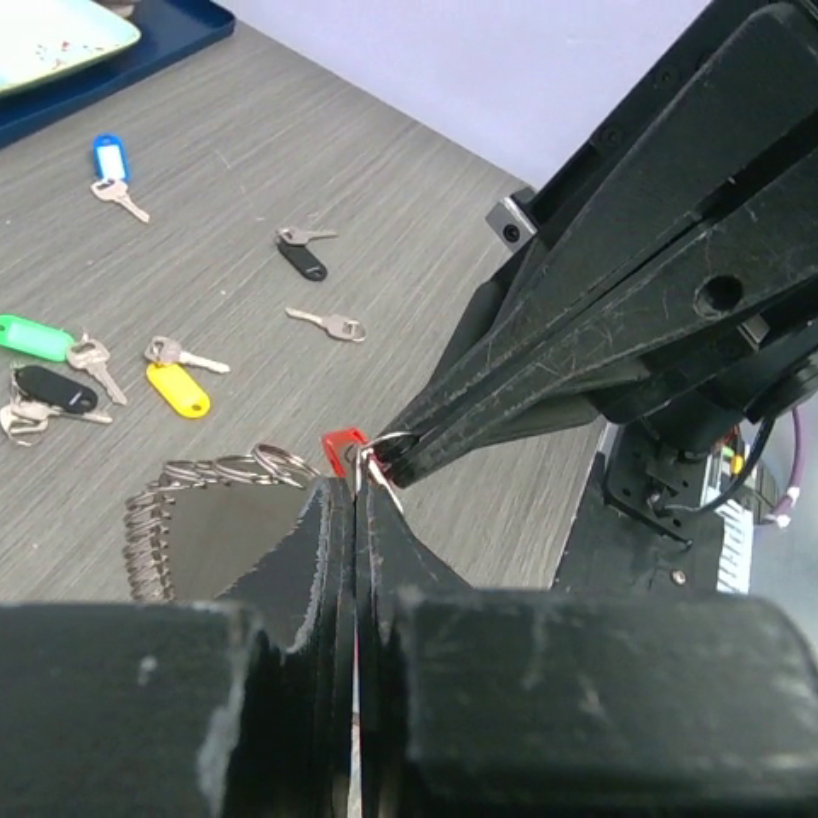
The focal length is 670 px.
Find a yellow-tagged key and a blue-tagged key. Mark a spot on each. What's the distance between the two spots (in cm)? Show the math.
Yellow-tagged key: pixel (174, 384), depth ≈ 40.8 cm
Blue-tagged key: pixel (111, 157), depth ≈ 50.9 cm
Difference across the image ≈ 19.5 cm
Depth difference = 50.9 - 40.8 = 10.1 cm
Total distance = √(difference across the image² + depth difference²) = √(19.5² + 10.1²) = 22.0 cm
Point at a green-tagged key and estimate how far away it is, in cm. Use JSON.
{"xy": [16, 333], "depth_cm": 38.9}
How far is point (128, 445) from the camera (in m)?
0.378
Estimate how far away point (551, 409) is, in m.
0.189
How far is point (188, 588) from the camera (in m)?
0.241
